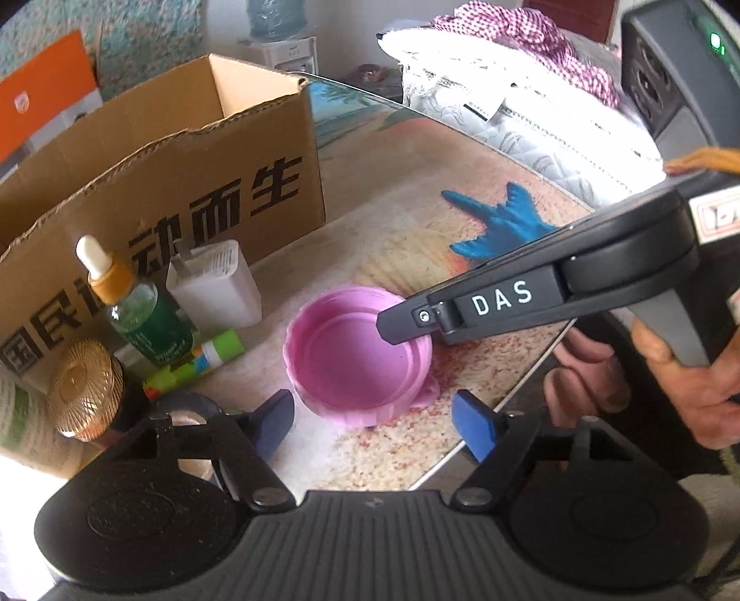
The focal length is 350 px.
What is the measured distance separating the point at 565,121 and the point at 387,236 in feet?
1.090

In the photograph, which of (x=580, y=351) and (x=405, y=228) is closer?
(x=580, y=351)

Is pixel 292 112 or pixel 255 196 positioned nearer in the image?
pixel 292 112

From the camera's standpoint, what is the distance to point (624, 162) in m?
0.309

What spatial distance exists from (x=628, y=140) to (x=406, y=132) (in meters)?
0.273

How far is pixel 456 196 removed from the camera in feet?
0.889

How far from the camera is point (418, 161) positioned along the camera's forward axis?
30.2cm

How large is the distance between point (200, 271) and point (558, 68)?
471mm

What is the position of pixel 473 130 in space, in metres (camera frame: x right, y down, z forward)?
(0.168, -0.309, 0.497)

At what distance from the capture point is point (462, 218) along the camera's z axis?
0.835 ft

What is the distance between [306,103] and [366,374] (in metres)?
0.149

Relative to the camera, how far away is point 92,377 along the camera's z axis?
0.440ft

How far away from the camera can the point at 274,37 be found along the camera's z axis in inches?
43.65

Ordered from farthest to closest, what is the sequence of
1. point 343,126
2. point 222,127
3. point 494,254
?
point 343,126, point 494,254, point 222,127

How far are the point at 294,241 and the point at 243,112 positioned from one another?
0.362 ft

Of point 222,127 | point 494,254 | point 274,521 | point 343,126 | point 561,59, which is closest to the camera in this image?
point 274,521

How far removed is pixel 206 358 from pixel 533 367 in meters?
0.184

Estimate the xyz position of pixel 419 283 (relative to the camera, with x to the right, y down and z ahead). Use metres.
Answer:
(0.031, -0.021, 0.219)

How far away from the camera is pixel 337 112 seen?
372 millimetres

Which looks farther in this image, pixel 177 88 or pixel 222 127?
pixel 177 88

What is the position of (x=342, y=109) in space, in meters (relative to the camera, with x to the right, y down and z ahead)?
(-0.037, -0.259, 0.378)

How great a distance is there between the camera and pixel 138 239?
0.500 feet

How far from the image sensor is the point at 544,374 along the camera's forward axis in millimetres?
180
